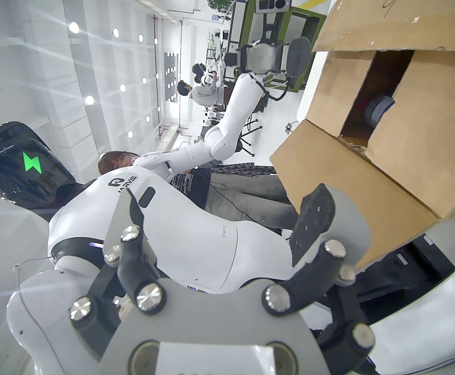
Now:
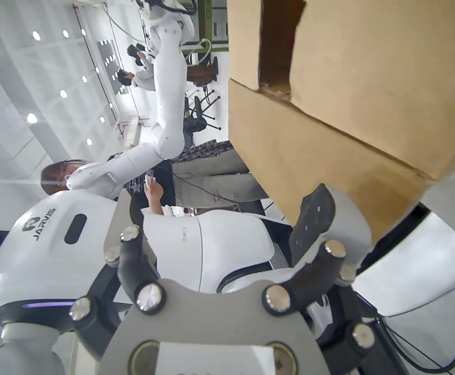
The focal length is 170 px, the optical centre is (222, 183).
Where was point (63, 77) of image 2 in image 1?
[127, 74]
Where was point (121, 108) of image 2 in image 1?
[166, 114]
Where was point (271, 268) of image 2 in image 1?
hidden
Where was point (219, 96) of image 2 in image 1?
[261, 126]
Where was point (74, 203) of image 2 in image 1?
[149, 177]
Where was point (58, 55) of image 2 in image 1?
[129, 55]
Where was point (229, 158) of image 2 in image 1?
[263, 182]
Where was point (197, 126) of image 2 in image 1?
hidden
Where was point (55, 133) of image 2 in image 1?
[105, 118]
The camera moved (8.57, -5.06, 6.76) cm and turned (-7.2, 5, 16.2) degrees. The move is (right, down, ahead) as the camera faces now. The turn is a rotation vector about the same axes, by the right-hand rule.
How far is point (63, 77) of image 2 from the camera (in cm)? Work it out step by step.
Match in image 1: (127, 74)
Lens distortion: too large to triangulate
Depth ≈ 418.4 cm
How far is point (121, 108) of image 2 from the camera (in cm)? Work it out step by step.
Match in image 1: (166, 114)
Lens distortion: small
Without the rotation = (166, 114) rotated by (7.2, -5, -16.2) degrees = (123, 107)
Disparity in x = 123 - 121 = 2 px, too small to triangulate
Depth ≈ 559.9 cm
